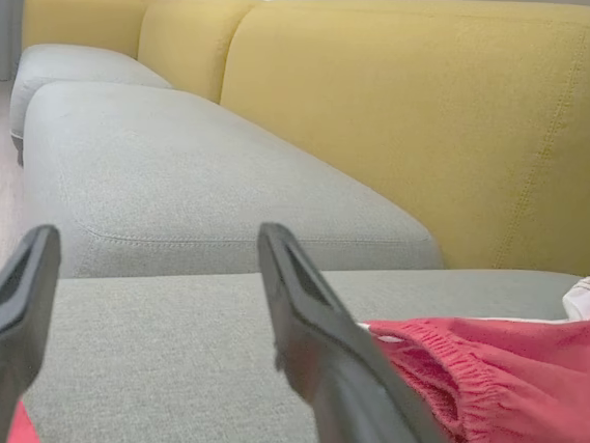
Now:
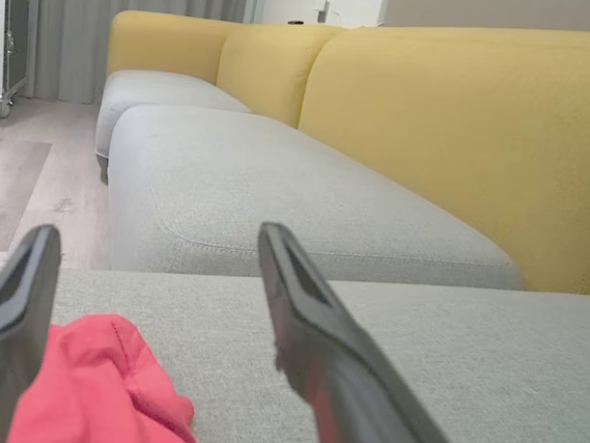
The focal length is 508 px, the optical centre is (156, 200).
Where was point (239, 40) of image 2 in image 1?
[158, 13]
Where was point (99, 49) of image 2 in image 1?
[13, 22]
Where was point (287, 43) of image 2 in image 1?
[207, 15]
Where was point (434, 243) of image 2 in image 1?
[357, 222]
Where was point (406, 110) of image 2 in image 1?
[326, 83]
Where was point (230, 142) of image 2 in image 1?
[148, 121]
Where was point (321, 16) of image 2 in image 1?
out of view
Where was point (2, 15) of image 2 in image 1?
out of view
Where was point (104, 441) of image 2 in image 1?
out of view
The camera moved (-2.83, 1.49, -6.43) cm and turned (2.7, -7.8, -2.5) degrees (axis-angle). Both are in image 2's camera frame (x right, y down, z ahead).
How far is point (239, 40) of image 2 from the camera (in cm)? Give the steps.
Match in image 1: (158, 13)
Lens distortion: small
Corrected for the turn = (158, 13) rotated by (-2.7, 7.8, 2.5) degrees = (235, 40)
Disparity in x = 235 − 239 = -4 px, too small to triangulate
Depth ≈ 244.6 cm
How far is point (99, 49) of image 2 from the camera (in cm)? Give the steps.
Match in image 1: (13, 22)
Lens distortion: small
Corrected for the turn = (13, 22) rotated by (-2.7, 7.8, 2.5) degrees = (94, 49)
Disparity in x = 94 − 99 = -5 px, too small to triangulate
Depth ≈ 351.4 cm
